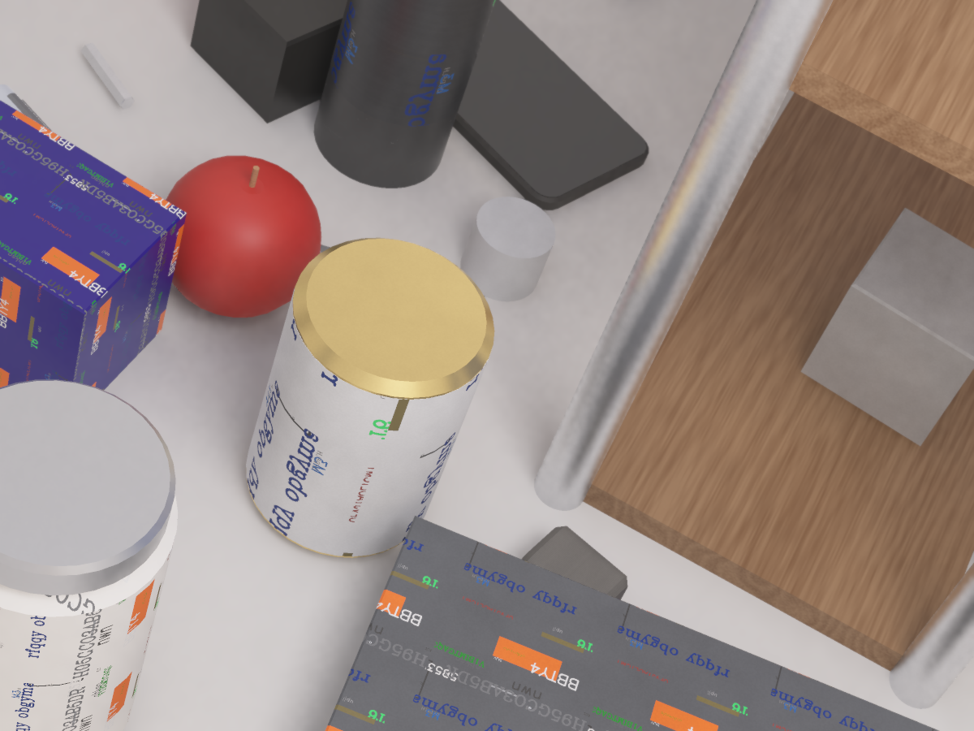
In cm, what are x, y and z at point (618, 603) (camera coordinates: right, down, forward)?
(4.9, 8.8, 79.0)

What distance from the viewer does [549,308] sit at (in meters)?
0.931

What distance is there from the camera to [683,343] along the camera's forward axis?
92.0cm

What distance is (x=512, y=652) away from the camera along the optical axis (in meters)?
0.765

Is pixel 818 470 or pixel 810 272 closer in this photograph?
pixel 818 470

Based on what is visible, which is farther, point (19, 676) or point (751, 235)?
point (751, 235)

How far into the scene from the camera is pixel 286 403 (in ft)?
2.531

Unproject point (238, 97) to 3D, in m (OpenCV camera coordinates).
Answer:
(-0.113, -0.121, 0.963)

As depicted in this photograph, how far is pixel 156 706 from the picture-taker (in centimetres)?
76.2

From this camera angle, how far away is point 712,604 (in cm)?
85.3

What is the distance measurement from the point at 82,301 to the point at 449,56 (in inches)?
8.17

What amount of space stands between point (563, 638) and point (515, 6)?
0.391m

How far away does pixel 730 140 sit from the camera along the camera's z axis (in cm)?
70.1

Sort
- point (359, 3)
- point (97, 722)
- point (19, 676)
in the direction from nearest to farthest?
point (19, 676), point (97, 722), point (359, 3)

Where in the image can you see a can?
(367, 395)

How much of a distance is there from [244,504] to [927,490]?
291mm

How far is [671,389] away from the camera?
0.902 metres

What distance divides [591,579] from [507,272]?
0.157 metres
